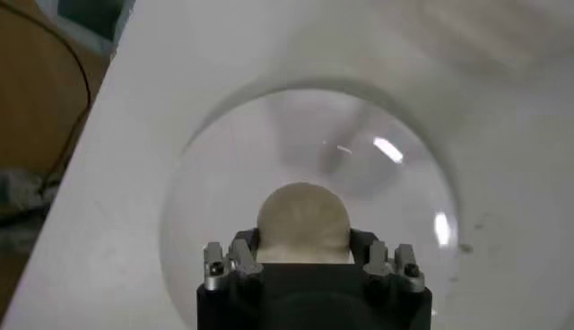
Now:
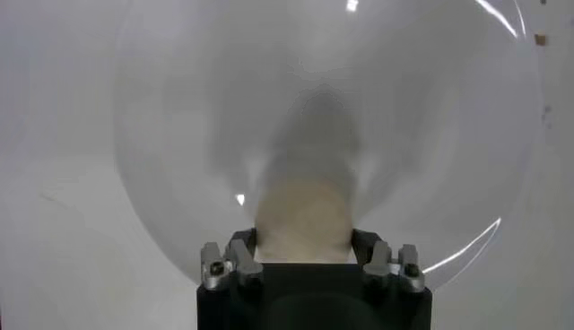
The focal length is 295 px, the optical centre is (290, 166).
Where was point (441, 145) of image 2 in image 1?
hidden
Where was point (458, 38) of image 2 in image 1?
[416, 226]
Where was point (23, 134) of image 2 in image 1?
[102, 155]
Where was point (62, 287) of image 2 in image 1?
[79, 266]
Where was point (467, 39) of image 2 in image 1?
[421, 230]
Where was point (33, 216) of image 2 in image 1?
[83, 211]
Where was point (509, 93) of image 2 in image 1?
[432, 276]
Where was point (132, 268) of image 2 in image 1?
[134, 275]
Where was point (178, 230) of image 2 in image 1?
[179, 267]
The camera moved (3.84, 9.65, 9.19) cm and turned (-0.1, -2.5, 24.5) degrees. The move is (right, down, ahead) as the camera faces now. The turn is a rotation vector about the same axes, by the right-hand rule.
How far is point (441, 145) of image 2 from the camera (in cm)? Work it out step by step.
Same point in image 1: hidden, so can't triangulate
Depth by eye ~ 23.3 cm
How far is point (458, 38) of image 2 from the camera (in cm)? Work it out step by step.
Same point in image 1: (416, 226)
Lens distortion: small
With the camera's turn undone = (416, 226) rotated by (0.1, 2.5, -24.5) degrees = (445, 165)
Shift in y = 165 - 38 = 127 px
Pixels from centre = 165 - 166 = -1 px
Depth = (focal length * move down - pixels from centre * move ahead) / shift = (295 * 9.65 - (-1) * 9.19) / 127 = (2846.75 - (-9.19)) / 127 = 2855.94 / 127 = 22.5 cm
